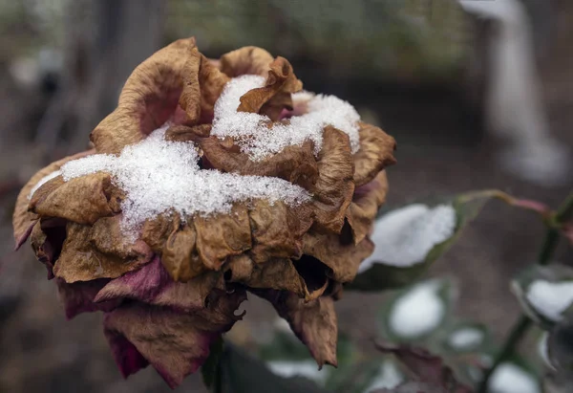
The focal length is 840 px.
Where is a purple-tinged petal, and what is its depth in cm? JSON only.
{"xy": [169, 335], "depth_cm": 17.0}
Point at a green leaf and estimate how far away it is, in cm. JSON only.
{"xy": [427, 258], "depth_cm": 22.2}
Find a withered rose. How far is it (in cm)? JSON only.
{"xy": [211, 207], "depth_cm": 16.4}
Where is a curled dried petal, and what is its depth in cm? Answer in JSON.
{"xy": [161, 288], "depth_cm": 16.5}
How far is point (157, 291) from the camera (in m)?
0.17
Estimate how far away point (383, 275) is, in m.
0.23
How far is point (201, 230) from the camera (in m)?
0.16
